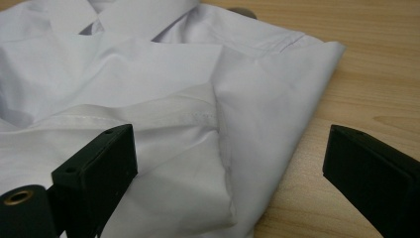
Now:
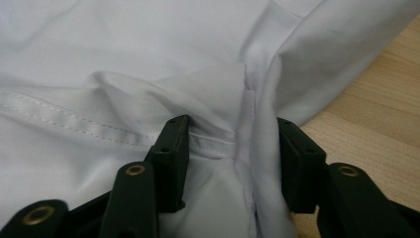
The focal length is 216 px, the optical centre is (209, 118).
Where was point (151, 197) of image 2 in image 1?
on the gripper
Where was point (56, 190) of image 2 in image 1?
hidden
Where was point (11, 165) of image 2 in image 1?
hidden
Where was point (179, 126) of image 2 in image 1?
on the gripper
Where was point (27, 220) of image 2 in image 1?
on the gripper
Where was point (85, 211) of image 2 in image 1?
on the gripper
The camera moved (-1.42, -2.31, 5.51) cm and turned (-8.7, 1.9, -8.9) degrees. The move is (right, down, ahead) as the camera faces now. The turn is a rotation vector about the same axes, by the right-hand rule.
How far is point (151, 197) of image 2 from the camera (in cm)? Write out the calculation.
In image 1: it moves with the camera, so can't triangulate
Depth ≈ 5.5 cm
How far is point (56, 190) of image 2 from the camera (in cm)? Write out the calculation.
In image 1: hidden, so can't triangulate
Depth ≈ 9.5 cm
